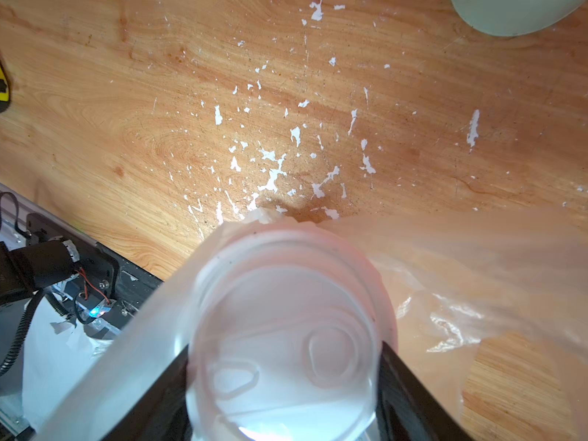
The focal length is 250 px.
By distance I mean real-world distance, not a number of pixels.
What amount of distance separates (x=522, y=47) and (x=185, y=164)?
0.34m

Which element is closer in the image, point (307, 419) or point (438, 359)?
point (307, 419)

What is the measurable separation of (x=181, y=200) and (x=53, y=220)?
266mm

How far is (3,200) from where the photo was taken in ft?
1.39

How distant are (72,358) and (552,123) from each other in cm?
73.2

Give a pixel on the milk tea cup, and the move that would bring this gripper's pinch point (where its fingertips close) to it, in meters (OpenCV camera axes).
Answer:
[286,335], offset (-0.001, -0.011, -0.007)

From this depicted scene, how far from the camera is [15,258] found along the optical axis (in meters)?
0.32

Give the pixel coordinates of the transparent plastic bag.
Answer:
(495, 274)

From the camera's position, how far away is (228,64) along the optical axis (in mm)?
267

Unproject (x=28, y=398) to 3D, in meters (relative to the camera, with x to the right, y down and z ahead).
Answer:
(-0.576, 0.361, 0.526)

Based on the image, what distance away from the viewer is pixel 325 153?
0.841ft

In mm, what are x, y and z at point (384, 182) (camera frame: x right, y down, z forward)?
(89, -36, 246)

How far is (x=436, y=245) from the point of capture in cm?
24.3

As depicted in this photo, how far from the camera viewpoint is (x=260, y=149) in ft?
0.90

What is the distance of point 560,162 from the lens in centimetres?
20.6

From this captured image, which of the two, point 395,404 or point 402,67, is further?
point 402,67

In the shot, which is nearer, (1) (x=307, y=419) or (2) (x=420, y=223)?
(1) (x=307, y=419)

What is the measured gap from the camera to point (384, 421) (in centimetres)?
8.8

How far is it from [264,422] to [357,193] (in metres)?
0.21
